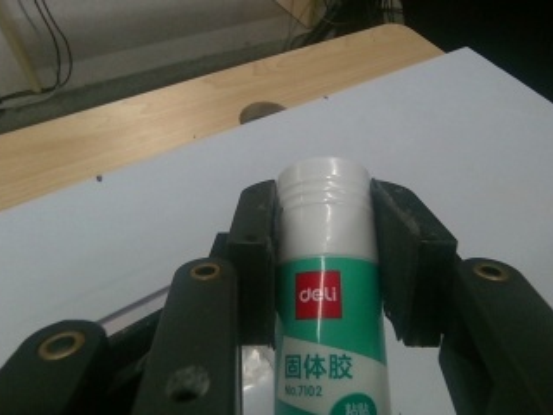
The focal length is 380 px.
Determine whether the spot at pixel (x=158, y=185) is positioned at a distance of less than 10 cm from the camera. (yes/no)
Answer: No.
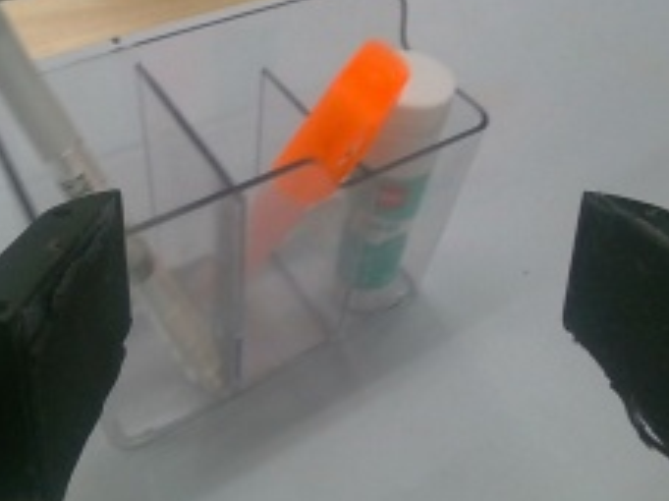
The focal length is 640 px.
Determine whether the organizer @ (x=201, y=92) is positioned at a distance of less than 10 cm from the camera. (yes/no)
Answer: No.
